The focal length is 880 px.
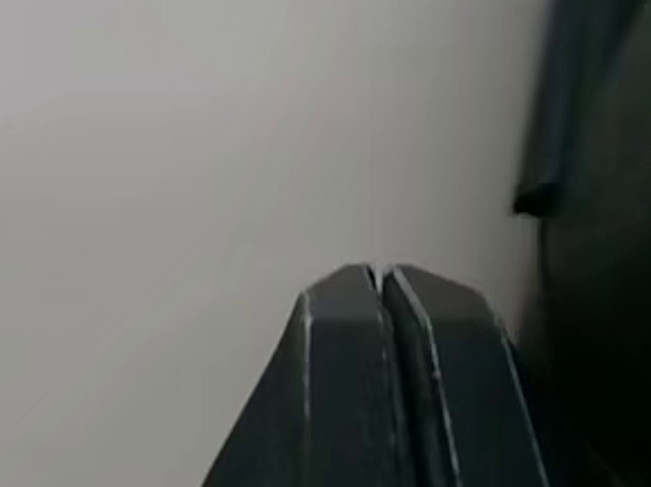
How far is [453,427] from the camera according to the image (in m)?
0.061

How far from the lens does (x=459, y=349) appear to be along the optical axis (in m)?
0.068

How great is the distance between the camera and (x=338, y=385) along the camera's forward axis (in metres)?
0.065

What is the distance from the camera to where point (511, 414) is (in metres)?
0.063

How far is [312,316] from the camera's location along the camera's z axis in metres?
0.073
